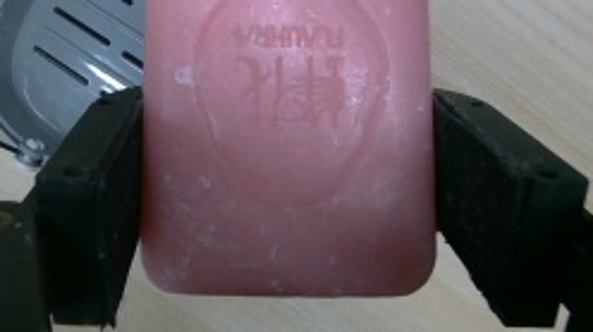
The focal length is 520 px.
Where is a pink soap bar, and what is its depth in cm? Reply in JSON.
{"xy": [288, 161], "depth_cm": 8.8}
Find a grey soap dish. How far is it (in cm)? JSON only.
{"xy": [41, 37], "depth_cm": 18.9}
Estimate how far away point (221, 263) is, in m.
0.09
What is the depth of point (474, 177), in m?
0.08
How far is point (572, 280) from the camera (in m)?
0.07
